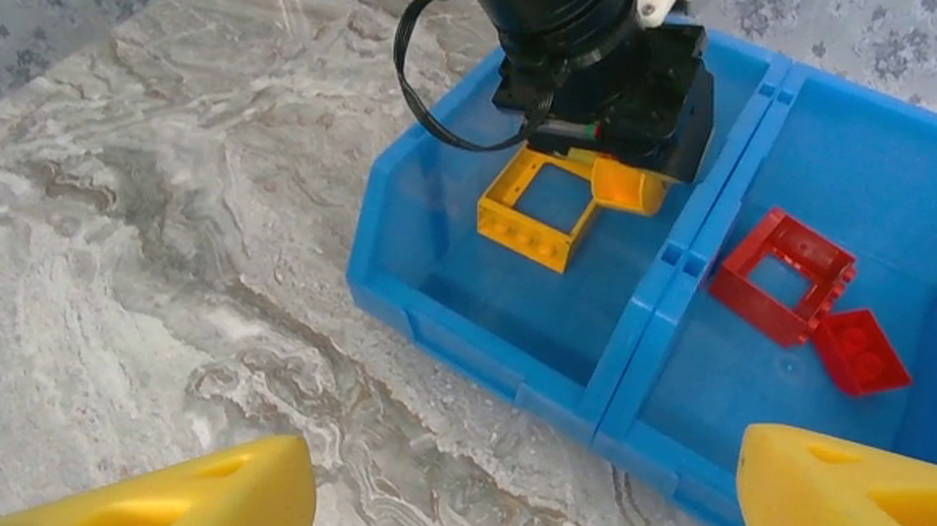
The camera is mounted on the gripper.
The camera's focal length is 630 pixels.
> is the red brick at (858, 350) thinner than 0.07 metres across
yes
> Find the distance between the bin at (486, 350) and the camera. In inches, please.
Close to 12.2 inches.
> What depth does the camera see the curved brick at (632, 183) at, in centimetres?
That's 33.4 centimetres.
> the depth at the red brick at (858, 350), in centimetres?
The camera is 35.3 centimetres from the red brick at (858, 350).
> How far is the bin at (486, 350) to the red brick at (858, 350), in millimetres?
It's about 213 millimetres.
